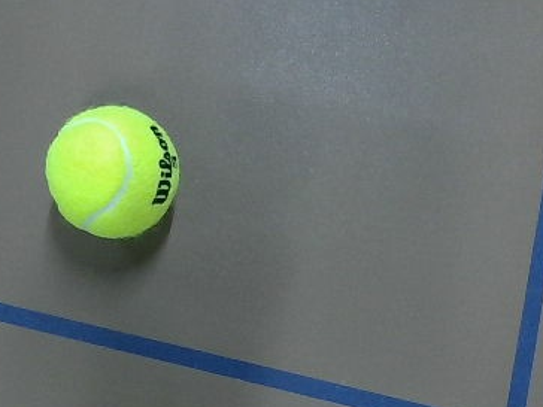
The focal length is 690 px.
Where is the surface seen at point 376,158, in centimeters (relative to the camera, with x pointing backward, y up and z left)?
(-39.9, 2.6, -6.0)

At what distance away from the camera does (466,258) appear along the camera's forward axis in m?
0.391

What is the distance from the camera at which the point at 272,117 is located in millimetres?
401

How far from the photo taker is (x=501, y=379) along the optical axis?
1.254 feet

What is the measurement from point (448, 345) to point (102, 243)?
7.89 inches

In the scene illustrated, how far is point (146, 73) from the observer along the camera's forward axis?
0.403m

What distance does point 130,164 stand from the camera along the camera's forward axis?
331 mm

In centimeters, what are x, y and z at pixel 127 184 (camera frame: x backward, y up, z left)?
(-33.2, 0.9, 7.0)

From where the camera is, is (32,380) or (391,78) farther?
(391,78)

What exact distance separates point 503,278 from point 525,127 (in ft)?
0.290

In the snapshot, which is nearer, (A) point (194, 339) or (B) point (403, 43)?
(A) point (194, 339)

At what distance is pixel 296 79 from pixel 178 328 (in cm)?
15.9

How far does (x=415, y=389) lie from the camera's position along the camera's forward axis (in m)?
0.380

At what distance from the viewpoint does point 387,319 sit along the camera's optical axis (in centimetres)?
38.5

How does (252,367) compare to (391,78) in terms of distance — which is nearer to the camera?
(252,367)

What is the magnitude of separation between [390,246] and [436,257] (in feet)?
0.086

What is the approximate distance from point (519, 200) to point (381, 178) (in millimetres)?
79

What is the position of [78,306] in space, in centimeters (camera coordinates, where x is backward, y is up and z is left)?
(-38.1, -5.8, 10.8)

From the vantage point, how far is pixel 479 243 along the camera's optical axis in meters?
0.393

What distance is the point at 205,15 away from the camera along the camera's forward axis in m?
0.409

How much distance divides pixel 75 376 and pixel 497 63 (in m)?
0.301
